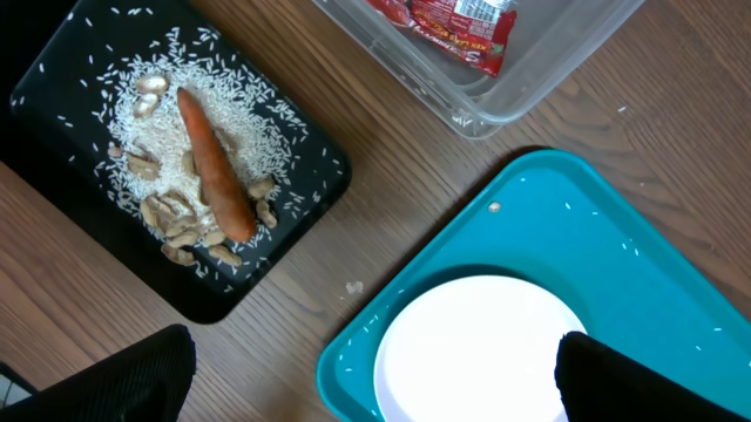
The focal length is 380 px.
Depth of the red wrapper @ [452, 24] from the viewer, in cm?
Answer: 27.3
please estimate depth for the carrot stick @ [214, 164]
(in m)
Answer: 0.300
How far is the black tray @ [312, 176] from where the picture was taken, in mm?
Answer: 318
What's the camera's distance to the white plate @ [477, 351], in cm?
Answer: 33.3
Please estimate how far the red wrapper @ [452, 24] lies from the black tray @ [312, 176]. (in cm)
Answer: 15.8
